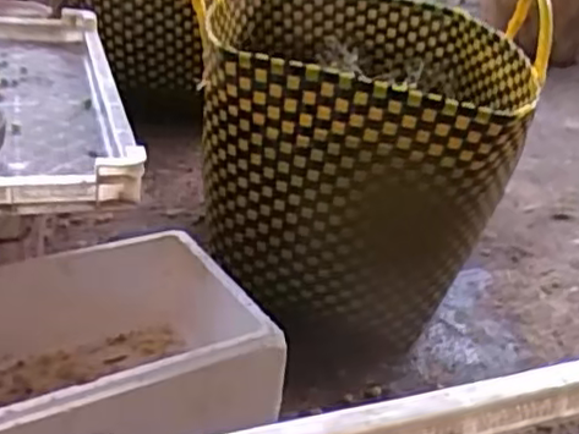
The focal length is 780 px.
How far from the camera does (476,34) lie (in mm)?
1506

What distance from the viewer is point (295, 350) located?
1317 millimetres

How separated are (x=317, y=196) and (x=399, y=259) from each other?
0.542 ft

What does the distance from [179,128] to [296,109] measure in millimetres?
1006

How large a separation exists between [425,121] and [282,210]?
0.281 meters

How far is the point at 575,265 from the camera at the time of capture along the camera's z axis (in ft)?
5.445

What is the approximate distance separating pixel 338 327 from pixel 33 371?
1.573ft

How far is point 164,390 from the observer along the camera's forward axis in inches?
37.66

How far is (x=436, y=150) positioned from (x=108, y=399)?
55.5 cm

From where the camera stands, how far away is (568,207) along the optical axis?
6.417 feet

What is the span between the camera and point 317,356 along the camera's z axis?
1314 mm

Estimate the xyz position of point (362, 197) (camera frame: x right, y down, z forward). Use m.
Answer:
(0.112, -0.030, 1.179)

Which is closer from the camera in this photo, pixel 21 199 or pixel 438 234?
pixel 21 199

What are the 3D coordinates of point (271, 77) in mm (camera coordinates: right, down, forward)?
(-25, -200, 1123)

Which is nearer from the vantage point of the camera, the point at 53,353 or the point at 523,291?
the point at 53,353

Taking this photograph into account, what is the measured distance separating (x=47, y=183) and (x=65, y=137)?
30.5cm

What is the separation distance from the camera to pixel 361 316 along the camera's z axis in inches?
50.52

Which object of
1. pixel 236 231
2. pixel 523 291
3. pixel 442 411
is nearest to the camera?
pixel 442 411

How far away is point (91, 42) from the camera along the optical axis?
1699mm

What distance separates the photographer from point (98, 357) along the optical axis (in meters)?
1.209

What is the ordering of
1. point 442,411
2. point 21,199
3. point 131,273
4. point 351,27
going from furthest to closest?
1. point 351,27
2. point 131,273
3. point 21,199
4. point 442,411

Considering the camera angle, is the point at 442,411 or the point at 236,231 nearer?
the point at 442,411

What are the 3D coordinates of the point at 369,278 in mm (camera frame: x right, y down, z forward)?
(128, 99, 1241)
